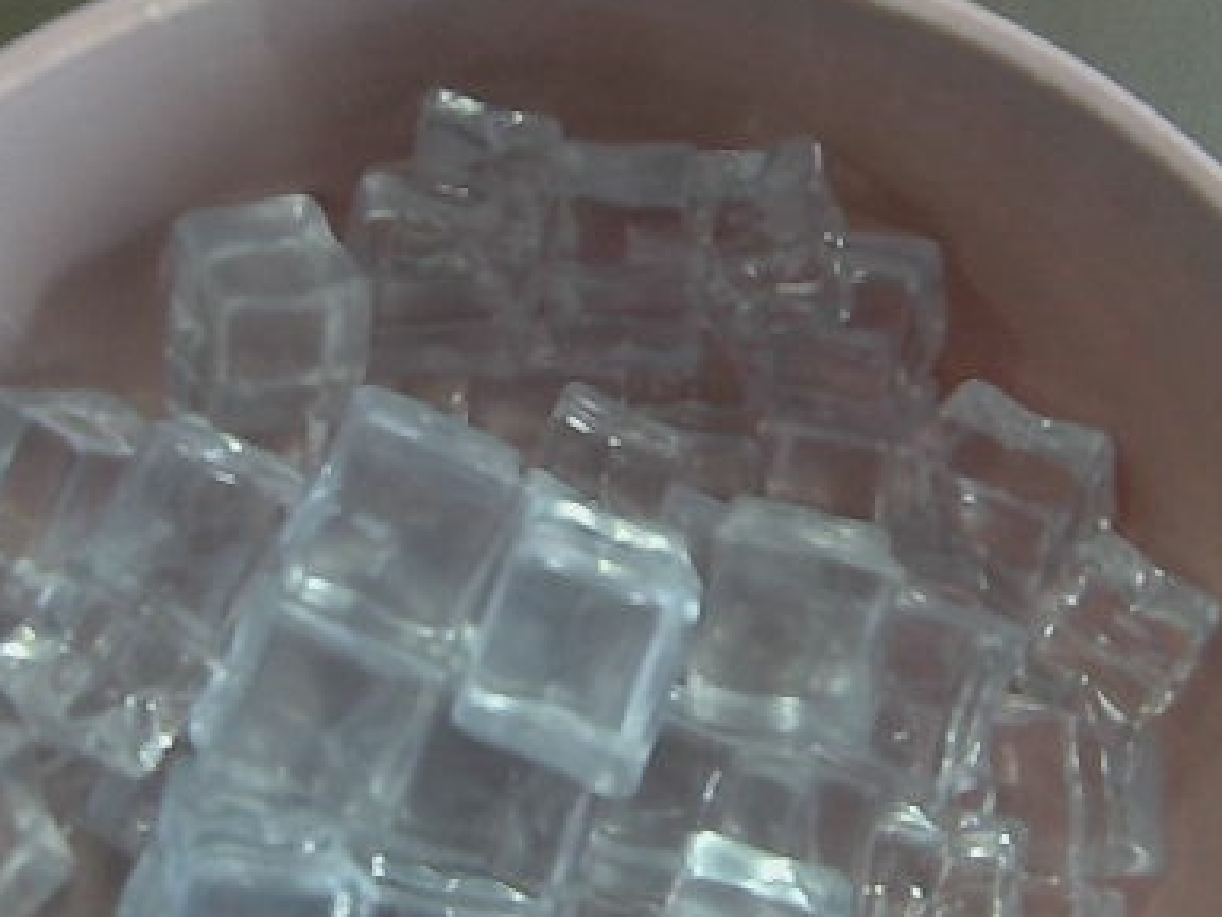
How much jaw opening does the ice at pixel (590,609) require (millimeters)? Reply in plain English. The ice at pixel (590,609) is approximately 24 millimeters in width.
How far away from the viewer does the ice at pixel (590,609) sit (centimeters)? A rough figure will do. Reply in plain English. The camera is separated from the ice at pixel (590,609) by 18 centimeters.
